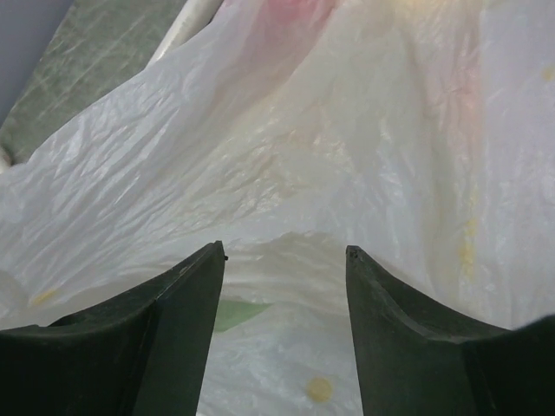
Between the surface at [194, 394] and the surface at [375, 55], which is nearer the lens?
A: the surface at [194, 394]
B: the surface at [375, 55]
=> A
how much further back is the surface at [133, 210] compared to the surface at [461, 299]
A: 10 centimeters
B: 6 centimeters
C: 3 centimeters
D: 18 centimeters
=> C
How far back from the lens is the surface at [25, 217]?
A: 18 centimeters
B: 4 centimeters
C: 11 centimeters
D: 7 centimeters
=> A
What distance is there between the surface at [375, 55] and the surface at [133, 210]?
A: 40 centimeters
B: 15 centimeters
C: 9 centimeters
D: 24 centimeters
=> B
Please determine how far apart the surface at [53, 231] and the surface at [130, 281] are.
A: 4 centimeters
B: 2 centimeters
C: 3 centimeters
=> A
